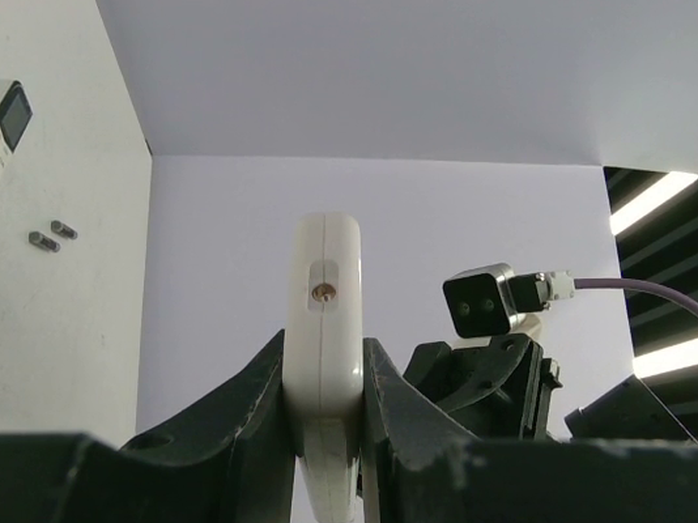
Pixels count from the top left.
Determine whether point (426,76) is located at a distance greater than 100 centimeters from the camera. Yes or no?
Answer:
No
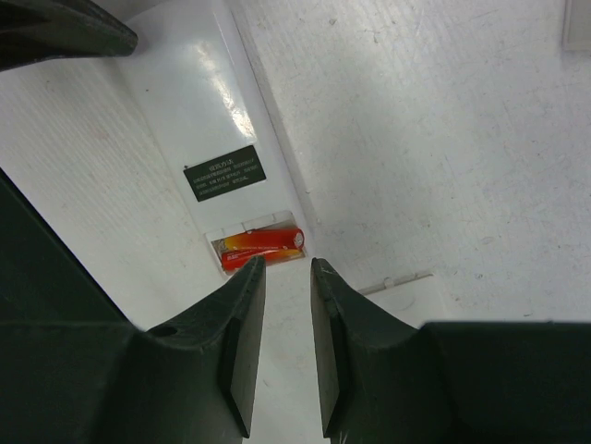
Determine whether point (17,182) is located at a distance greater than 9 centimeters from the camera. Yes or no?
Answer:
Yes
